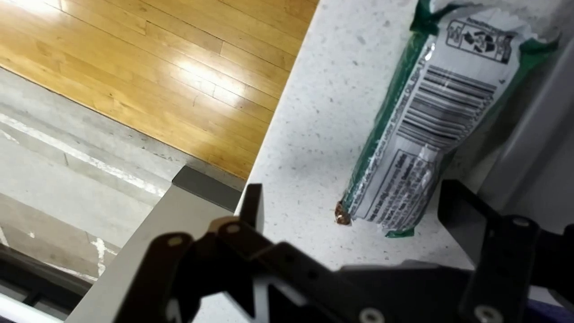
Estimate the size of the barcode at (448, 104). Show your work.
True span ≈ 3.1 cm
Edge pixels: (430, 148), (462, 75)
Span in pixels = sqrt((462 - 430)^2 + (148 - 75)^2) = 80 px
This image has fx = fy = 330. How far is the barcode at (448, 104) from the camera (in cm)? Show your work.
Distance from the camera = focal length * true span / span in pixels = 330 * 3.1 / 80 = 12.8 cm
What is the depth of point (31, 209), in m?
2.161
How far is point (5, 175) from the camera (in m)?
1.967
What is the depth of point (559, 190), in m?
0.158
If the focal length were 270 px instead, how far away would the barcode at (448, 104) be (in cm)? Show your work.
Distance from the camera = focal length * true span / span in pixels = 270 * 3.1 / 80 = 10.5 cm
